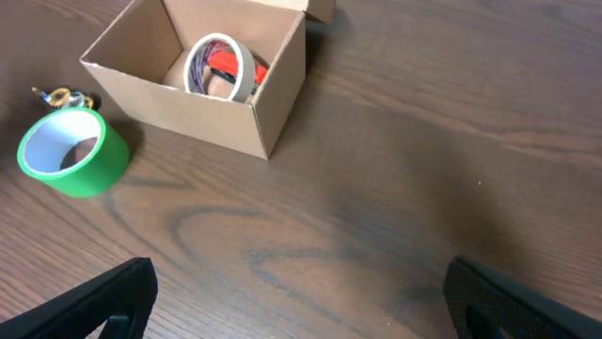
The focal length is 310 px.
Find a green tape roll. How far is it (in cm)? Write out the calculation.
Location: (71, 125)
Edge pixels: (39, 120), (106, 188)
Apparent size = √((106 − 39)² + (188 − 120)²) = 95 px
Physical size ≈ 10.0 cm
Depth = focal length × physical size ÷ apparent size = 310 × 10.0 ÷ 95 = 32.6 cm
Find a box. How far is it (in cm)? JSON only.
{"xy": [134, 57], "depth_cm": 36.0}
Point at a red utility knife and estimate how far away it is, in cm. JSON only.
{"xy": [222, 60], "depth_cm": 38.2}
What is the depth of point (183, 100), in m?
0.291
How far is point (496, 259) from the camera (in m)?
0.294
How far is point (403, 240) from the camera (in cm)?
30.6
